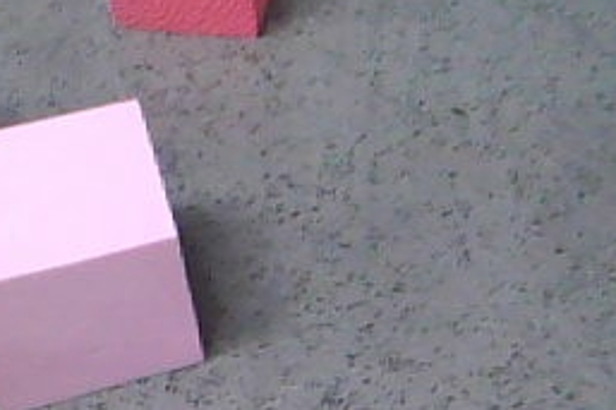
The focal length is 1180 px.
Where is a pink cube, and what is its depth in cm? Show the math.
Position in the image: (58, 236)
Endpoints: (26, 126), (92, 389)
Size in the image = sqrt((92 - 26)^2 + (389 - 126)^2) = 271 px
True size: about 8.0 cm
Depth = focal length * true size / size in the image = 1180 * 8.0 / 271 = 34.8 cm
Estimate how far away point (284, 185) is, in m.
0.414
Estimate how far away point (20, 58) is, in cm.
47.4
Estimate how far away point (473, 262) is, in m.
0.385
